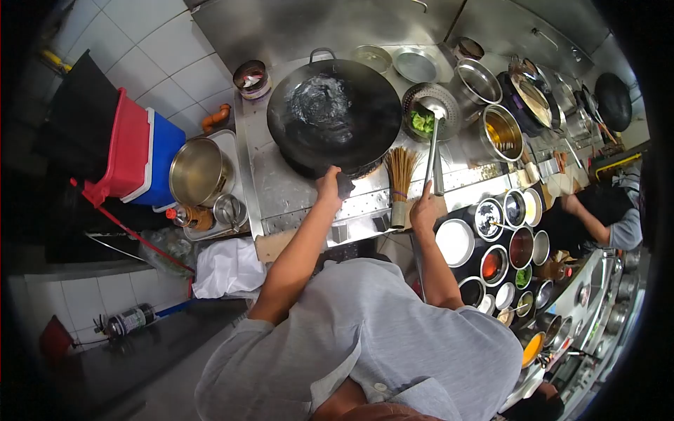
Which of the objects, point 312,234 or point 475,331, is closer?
point 475,331

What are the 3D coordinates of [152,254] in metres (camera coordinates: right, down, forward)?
(-1.197, 0.374, 1.073)

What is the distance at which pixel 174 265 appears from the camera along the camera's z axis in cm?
120.2

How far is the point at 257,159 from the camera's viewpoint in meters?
0.80

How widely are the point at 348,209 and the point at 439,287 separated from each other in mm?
434

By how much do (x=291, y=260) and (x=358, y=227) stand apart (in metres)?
0.35

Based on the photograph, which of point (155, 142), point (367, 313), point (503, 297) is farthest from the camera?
point (155, 142)

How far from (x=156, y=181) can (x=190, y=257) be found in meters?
0.73

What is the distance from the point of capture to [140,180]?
2.056ft

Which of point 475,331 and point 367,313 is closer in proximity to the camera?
point 475,331

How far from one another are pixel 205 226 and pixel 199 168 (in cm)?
24.1

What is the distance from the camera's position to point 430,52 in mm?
825

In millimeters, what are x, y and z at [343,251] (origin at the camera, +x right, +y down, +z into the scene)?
(101, 335, 1364)

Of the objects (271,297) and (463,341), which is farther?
(271,297)

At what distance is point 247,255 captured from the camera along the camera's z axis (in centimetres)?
120.2

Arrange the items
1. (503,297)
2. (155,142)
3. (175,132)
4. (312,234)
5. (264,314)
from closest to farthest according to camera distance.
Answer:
(264,314) → (312,234) → (503,297) → (155,142) → (175,132)

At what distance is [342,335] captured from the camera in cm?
22.8

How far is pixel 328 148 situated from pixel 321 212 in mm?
308

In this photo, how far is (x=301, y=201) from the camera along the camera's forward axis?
2.618ft

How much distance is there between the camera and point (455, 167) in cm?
76.8

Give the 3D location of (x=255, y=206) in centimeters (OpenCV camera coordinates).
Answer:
(-27.6, 2.5, 79.0)

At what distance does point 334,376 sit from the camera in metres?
0.15

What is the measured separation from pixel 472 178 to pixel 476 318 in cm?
73.7
